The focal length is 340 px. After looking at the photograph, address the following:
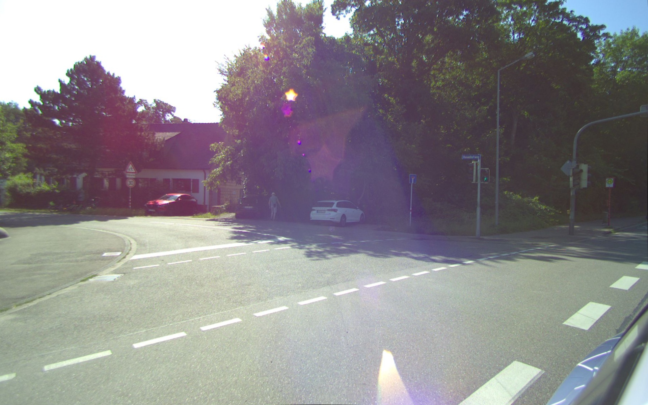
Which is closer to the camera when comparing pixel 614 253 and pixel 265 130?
pixel 614 253

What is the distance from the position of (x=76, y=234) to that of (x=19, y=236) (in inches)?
63.4

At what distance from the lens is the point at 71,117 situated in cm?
2372

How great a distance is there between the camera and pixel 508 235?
1579 cm

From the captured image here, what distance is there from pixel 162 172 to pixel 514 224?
27140mm

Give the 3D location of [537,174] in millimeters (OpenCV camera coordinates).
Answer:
(16264, -1736, 25006)

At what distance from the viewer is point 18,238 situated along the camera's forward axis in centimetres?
1051

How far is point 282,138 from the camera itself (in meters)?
20.1

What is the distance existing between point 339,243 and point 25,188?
1250 inches

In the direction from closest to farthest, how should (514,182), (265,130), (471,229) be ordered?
(471,229) < (265,130) < (514,182)

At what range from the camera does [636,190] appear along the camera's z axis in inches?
1466

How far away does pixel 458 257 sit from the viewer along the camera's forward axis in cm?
854

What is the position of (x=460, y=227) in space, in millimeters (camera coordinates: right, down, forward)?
(6657, 1321, 15873)

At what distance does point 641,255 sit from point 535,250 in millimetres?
2550

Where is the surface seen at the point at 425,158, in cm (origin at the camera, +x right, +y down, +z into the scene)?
(775, -286, 2465)

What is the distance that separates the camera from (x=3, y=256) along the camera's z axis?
7.93 m

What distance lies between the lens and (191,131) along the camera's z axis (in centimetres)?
3208

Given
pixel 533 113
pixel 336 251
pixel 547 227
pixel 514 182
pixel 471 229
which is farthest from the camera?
pixel 533 113

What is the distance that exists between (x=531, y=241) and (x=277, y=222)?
11545 millimetres

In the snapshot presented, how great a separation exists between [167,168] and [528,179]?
98.9ft

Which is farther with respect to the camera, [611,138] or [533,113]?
[611,138]

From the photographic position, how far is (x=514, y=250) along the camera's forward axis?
10.2 metres

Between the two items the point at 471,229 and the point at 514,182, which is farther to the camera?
the point at 514,182
